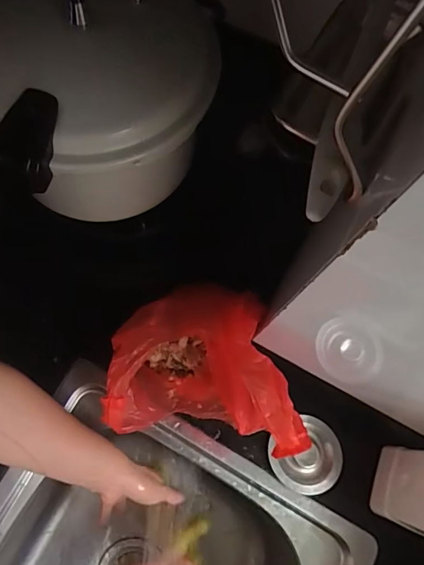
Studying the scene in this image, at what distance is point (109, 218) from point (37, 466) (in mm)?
283

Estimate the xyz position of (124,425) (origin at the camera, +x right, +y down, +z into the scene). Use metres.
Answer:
(-0.098, 0.155, 0.465)

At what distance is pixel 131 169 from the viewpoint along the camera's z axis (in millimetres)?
398

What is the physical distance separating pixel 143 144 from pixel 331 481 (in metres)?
0.44

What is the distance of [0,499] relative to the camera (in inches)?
19.54

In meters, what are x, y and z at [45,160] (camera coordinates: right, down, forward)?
(-0.154, -0.112, 0.369)

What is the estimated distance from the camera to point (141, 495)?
508mm

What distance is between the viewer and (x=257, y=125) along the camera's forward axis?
62.1 cm

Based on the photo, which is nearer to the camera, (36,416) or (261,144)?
(36,416)

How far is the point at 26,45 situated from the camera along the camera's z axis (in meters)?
0.38

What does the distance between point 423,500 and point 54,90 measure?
51.6cm

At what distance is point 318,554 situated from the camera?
0.53 meters

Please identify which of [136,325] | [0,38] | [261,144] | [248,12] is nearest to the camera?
[0,38]

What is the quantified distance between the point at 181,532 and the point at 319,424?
212 mm

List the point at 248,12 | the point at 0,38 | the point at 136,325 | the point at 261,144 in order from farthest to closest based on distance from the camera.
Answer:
the point at 248,12 → the point at 261,144 → the point at 136,325 → the point at 0,38

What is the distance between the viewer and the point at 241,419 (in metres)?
0.39

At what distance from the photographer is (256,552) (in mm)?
678

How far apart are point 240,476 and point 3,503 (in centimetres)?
28.7

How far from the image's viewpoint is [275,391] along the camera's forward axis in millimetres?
369

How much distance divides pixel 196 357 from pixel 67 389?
172 mm

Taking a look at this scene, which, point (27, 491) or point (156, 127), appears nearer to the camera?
point (156, 127)

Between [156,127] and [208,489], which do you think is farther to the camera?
[208,489]

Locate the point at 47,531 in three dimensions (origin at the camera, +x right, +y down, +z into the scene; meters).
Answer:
(-0.255, 0.381, 0.646)
